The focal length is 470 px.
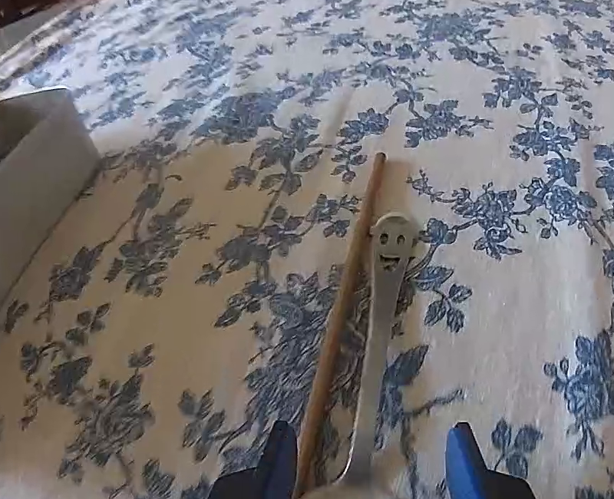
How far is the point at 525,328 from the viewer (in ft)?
0.512

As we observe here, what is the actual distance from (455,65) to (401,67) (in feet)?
0.125

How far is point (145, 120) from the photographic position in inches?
12.10

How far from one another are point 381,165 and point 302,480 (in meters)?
0.152

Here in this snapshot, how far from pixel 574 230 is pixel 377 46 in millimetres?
213

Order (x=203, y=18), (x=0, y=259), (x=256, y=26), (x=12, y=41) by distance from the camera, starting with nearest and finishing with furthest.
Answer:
(x=0, y=259), (x=256, y=26), (x=203, y=18), (x=12, y=41)

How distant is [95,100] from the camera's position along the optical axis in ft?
1.163

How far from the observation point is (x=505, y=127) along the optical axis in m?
0.243

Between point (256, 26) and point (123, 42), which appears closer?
point (256, 26)

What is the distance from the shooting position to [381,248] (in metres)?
0.192

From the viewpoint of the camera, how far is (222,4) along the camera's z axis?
476 millimetres

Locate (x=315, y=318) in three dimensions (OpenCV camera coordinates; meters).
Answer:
(0.003, 0.025, 0.174)

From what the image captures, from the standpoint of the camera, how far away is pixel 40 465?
0.487 ft

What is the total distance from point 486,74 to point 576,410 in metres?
0.235

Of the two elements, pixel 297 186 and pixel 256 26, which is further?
pixel 256 26

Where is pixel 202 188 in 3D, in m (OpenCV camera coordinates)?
(-0.054, -0.032, 0.240)

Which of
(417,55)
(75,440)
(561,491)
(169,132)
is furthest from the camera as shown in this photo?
(417,55)

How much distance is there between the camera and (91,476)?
0.143 meters

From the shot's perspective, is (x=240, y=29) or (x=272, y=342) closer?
(x=272, y=342)

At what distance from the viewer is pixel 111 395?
165 millimetres

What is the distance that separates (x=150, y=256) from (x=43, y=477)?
4.30 inches

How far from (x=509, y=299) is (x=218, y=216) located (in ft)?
0.444

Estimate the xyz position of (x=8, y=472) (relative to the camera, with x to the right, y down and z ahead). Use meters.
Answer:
(-0.125, 0.082, 0.148)
